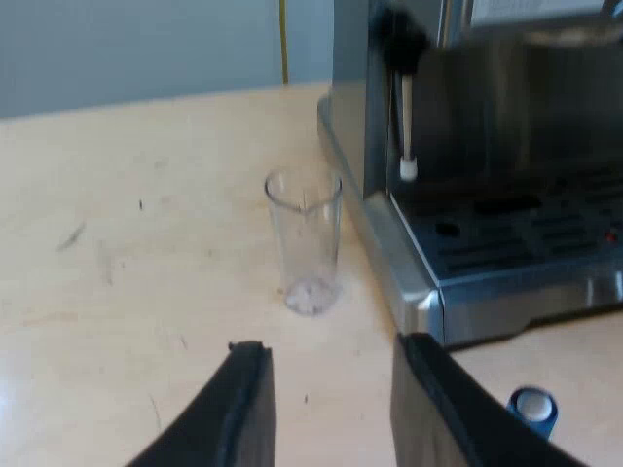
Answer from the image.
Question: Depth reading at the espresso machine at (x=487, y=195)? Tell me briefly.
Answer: Roughly 476mm.

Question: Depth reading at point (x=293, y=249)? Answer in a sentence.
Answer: I'd estimate 411mm.

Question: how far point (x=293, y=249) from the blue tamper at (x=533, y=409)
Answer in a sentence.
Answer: I'd say 183mm.

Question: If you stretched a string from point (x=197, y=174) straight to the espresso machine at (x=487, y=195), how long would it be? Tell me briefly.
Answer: Estimated: 293mm.

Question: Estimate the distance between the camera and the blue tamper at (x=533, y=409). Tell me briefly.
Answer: Estimated at 317mm.

